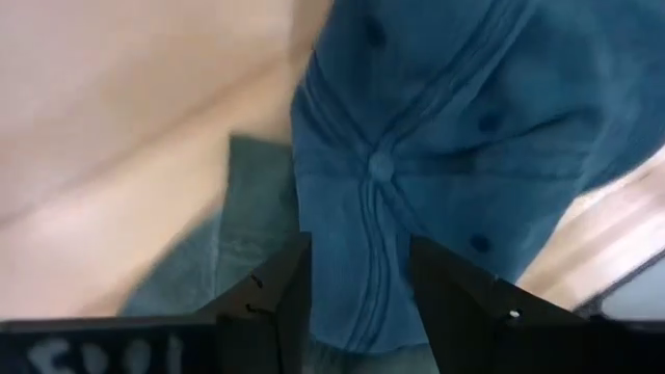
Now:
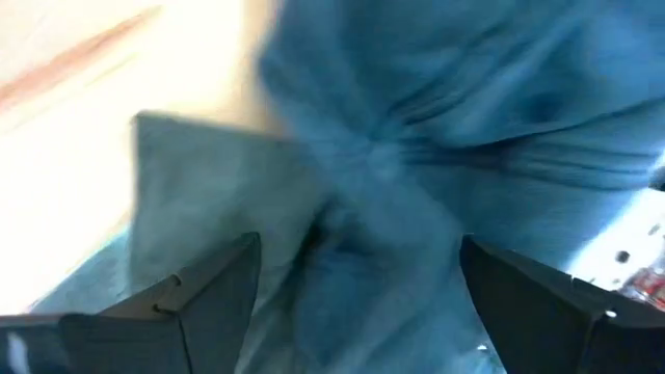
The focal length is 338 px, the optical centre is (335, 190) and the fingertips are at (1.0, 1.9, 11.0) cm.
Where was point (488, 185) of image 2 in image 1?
[460, 188]
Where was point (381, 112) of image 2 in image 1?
[377, 133]
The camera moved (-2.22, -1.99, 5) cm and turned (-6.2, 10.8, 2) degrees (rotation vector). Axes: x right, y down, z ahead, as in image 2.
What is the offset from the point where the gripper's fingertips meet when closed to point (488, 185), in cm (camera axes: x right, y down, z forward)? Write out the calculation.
In image 1: (460, 188)
Lens distortion: small
Corrected for the turn = (460, 188) rotated by (6.2, -10.8, -2) degrees = (391, 149)
Parallax in x = 391 − 488 = -97 px
Pixels from centre = 391 − 335 = 56 px
Depth = (focal length × move right − pixels from centre × move ahead) ÷ parallax = (338 × (-2.22) − 56 × 5) ÷ (-97) = (-750.36 − 280) ÷ (-97) = -1030.36 ÷ (-97) = 10.6 cm
Right of the camera = (x − centre x) × depth ÷ focal length = (488 − 335) × 10.6 ÷ 338 = 4.8 cm
Down from the camera = (y − centre y) × depth ÷ focal length = (185 − 190) × 10.6 ÷ 338 = -0.2 cm
Offset = (right, down, depth) − fingertips = (4.8, -0.2, 10.6) − (1.0, 1.9, 11.0) = (3.8, -2.1, -0.4) cm
If I closed now, would that point be between the fingertips? no
